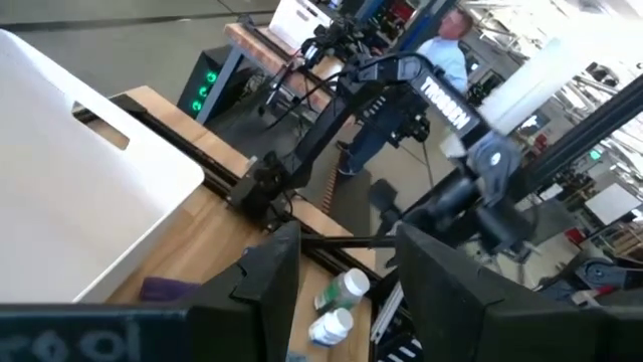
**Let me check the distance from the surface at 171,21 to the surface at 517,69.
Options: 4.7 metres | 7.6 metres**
4.7 metres

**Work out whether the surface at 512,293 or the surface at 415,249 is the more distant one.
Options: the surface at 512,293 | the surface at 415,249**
the surface at 415,249

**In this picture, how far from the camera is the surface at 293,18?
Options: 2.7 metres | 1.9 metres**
1.9 metres

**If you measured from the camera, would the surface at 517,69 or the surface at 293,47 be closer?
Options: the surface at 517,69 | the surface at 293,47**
the surface at 293,47

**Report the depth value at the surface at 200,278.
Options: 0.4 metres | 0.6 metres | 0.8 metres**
0.6 metres

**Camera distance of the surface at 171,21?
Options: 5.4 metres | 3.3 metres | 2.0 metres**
3.3 metres

